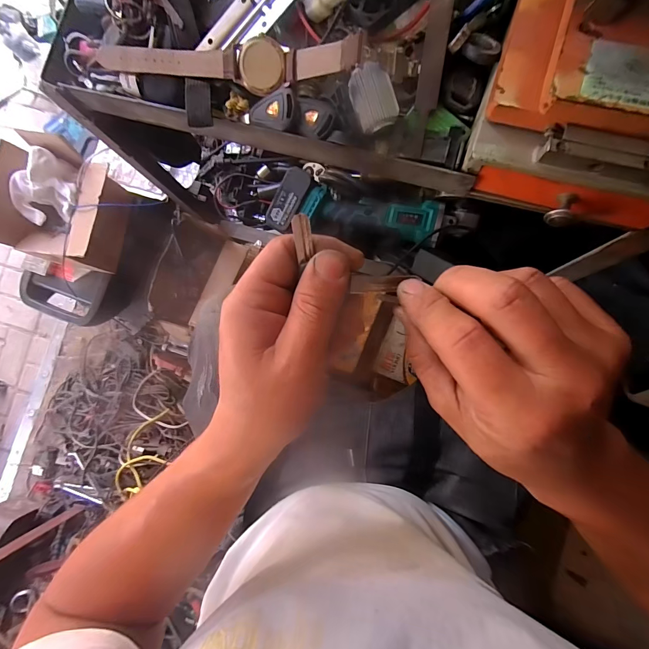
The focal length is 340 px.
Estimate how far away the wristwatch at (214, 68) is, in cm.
26.5
